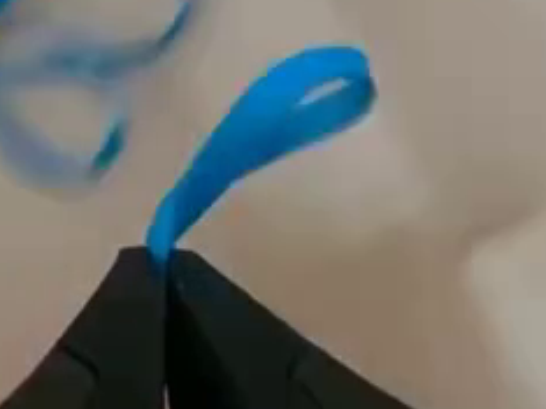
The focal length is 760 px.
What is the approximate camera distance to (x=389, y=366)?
0.233 metres

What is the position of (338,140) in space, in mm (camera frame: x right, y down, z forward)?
(17, -19, 227)

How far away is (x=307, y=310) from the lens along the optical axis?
0.230 m

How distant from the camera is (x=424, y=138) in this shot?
22.9 cm

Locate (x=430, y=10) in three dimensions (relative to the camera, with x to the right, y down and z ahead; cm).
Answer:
(4.3, -5.6, 22.7)

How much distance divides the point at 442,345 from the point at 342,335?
1.09 inches

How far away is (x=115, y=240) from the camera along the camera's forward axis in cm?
22.5

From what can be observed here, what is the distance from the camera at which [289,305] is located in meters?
0.229

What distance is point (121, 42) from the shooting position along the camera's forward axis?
8.73 inches

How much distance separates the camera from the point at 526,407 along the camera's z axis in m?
0.236

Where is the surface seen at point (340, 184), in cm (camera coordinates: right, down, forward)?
(1.8, -0.6, 22.8)

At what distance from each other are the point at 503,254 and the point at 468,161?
0.028 meters

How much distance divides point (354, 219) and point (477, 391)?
2.32 inches

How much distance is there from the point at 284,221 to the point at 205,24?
63 mm

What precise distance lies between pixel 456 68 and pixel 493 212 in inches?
1.65

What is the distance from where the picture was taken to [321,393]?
69 mm

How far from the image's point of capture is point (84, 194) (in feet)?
0.733

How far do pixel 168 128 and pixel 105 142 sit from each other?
0.019 meters
